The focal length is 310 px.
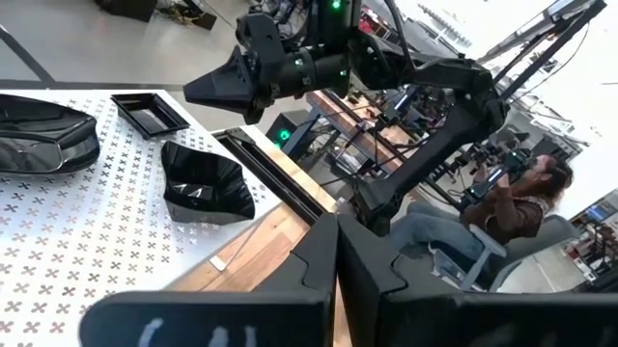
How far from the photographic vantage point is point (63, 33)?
2.27 meters

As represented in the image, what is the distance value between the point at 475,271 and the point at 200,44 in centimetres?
373.4

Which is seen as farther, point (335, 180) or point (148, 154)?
point (335, 180)

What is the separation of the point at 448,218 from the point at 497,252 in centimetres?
32.3

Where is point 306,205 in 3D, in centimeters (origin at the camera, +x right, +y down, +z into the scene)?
(-1.1, 6.8, 72.0)

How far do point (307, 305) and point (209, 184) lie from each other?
1.059 ft

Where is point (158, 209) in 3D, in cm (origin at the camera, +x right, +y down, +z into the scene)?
(-13.8, 3.0, 28.1)

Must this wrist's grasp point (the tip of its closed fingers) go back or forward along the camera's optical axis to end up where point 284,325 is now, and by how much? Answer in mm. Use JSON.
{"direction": "back", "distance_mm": 74}

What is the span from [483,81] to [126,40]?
319.0 cm

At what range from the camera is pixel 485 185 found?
170.4 centimetres

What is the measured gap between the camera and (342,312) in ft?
1.83

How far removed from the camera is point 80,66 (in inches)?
82.23

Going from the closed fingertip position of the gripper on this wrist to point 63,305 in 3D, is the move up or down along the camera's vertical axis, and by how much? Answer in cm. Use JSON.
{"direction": "down", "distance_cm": 5.8}

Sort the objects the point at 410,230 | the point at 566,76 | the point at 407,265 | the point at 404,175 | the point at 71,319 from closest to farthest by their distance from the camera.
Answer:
the point at 407,265
the point at 71,319
the point at 404,175
the point at 410,230
the point at 566,76

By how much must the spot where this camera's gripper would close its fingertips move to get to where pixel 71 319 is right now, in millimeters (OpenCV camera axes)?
(-151, 66, 73)

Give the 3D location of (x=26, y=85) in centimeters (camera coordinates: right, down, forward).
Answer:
(-156.3, -50.1, 169.8)

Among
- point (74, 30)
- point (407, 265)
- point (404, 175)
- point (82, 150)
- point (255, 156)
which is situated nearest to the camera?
point (407, 265)

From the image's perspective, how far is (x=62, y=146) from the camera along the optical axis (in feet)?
0.81

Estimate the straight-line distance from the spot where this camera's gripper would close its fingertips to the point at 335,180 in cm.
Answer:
260.9

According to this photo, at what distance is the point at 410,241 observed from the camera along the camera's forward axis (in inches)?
81.52

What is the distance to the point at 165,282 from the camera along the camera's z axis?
0.769 feet

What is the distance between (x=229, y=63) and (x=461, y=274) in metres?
2.09

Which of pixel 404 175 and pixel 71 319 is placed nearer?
pixel 71 319

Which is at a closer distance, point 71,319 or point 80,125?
point 71,319

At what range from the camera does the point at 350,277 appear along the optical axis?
0.08 metres

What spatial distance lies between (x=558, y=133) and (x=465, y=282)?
117.06 inches

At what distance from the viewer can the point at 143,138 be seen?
0.34 meters
